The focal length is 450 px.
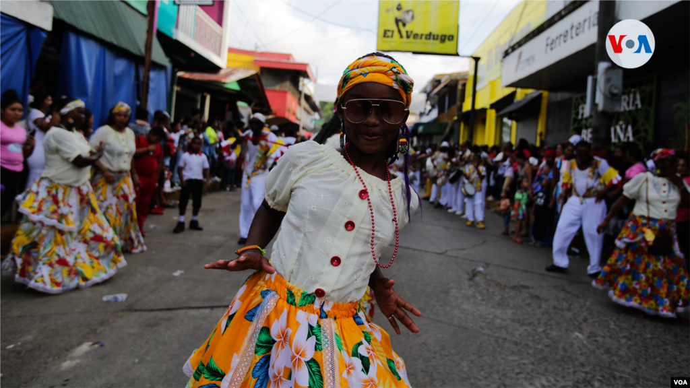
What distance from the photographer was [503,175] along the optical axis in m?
12.2

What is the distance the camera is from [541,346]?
137 inches

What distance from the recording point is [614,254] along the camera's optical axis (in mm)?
4785

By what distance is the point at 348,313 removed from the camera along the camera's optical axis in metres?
1.53

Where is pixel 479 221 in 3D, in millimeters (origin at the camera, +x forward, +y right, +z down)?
(9750, 2909, 590)

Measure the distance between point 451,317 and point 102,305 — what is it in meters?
2.98

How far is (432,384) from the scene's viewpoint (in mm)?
2781

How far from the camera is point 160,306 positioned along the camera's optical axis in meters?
3.77

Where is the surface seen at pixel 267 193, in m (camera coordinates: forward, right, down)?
(1.69, -0.29, 0.00)

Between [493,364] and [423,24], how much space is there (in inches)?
501

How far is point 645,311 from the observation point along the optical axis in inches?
171

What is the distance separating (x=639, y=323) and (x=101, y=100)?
858cm

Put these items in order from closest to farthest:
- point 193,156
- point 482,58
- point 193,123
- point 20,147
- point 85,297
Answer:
point 85,297 < point 20,147 < point 193,156 < point 193,123 < point 482,58

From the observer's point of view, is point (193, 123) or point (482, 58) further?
point (482, 58)

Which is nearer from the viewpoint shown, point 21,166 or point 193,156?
point 21,166

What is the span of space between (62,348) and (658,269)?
5.14 meters

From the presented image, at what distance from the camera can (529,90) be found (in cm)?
1533

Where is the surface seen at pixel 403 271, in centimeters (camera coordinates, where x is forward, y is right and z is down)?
(552, 72, 95)

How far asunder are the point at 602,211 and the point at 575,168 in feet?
2.21

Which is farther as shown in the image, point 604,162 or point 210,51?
point 210,51

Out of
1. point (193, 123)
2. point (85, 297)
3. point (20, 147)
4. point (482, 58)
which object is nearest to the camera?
point (85, 297)

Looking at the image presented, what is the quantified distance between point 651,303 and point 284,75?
28.8 meters

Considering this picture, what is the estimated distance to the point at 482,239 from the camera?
8.23 m
